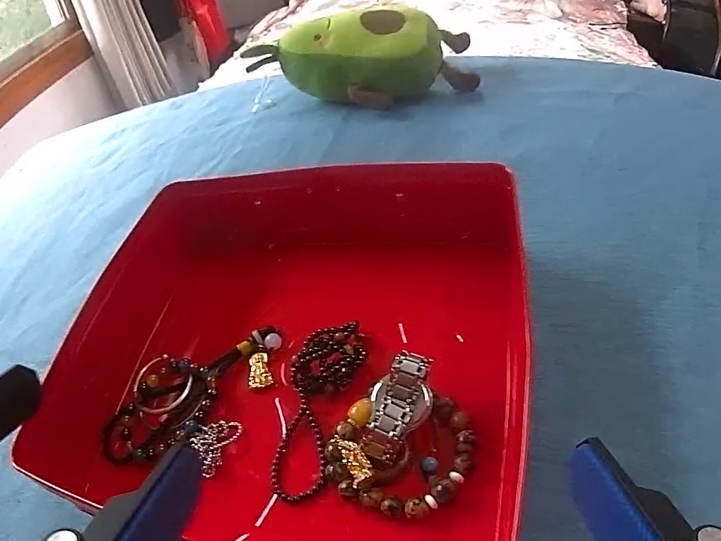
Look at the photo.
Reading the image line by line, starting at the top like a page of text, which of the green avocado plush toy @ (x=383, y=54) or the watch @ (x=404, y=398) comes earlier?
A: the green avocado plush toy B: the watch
A: the green avocado plush toy
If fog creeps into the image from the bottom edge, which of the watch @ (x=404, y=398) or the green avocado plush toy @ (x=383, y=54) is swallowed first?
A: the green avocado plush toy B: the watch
B: the watch
